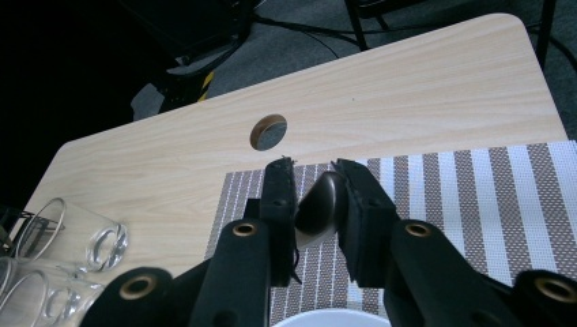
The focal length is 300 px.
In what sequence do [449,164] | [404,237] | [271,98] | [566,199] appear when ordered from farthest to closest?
[271,98] > [449,164] > [566,199] > [404,237]

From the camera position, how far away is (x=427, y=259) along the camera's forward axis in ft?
0.203

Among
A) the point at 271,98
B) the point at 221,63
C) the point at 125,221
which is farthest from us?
the point at 221,63

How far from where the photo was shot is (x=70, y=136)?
1309mm

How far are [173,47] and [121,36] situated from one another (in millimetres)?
347

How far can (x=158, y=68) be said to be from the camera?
1582 millimetres

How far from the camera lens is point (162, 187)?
0.391m

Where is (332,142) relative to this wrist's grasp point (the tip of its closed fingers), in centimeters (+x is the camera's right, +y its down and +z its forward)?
(3.6, -3.0, 17.9)

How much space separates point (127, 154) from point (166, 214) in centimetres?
18.2

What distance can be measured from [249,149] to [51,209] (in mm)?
249

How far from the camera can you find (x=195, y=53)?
71.87 inches

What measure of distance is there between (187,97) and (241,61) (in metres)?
0.381

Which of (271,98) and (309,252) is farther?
(271,98)

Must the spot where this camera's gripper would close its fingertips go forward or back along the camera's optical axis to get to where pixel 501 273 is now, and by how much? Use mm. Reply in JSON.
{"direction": "forward", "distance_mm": 69}

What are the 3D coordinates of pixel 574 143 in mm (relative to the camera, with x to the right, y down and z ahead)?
(192, -14, 196)

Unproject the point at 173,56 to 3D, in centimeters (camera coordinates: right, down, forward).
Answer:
(-66.4, -62.7, 171.5)

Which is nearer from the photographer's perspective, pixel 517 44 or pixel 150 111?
pixel 517 44

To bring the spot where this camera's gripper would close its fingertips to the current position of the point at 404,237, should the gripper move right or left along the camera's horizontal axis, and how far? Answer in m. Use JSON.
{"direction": "right", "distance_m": 0.019}

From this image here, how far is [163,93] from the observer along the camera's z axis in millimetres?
1684

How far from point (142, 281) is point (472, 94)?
274 millimetres

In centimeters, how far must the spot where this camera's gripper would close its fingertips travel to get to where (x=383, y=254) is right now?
4.1

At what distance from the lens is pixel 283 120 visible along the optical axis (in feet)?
1.117

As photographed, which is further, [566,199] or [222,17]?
[222,17]

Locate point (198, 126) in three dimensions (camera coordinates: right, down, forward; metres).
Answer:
(-0.127, -0.054, 0.420)

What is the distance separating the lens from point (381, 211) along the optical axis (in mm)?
77

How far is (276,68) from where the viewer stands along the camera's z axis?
1.464 meters

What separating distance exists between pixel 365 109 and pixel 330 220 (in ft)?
0.724
